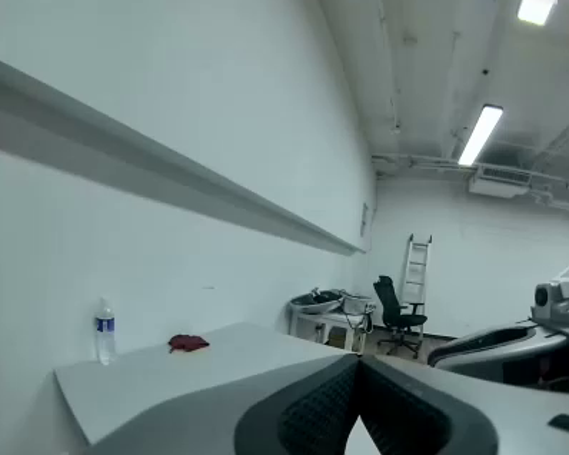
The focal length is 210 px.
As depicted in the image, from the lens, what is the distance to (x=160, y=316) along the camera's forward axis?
83.1 cm

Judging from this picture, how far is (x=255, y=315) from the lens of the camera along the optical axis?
133.9cm

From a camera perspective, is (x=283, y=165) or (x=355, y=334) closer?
(x=283, y=165)

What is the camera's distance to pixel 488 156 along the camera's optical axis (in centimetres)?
230.4

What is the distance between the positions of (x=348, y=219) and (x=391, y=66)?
64.68 inches

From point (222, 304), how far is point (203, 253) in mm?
297

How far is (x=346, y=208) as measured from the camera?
7.540ft

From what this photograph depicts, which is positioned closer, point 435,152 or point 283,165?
point 283,165

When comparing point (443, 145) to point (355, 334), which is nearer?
point (355, 334)

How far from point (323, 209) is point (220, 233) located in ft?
3.102

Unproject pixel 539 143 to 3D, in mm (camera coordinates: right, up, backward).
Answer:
(3297, 1337, -1561)

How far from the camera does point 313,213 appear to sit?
5.296ft

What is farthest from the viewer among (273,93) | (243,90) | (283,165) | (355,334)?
(355,334)

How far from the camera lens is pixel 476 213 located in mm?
2747

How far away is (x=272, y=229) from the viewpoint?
4.694ft

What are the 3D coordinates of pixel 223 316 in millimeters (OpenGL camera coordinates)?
(-340, -463, -1123)

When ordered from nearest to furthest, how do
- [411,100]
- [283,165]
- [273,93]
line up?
[273,93], [283,165], [411,100]

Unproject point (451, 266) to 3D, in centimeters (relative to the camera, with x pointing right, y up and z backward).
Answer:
(271.4, -61.6, -281.3)

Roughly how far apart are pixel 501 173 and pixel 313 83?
3.067m

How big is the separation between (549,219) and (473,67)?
3.243 metres

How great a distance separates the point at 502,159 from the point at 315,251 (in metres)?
3.261

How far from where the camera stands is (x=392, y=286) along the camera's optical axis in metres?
2.831

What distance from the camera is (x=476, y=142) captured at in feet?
5.557
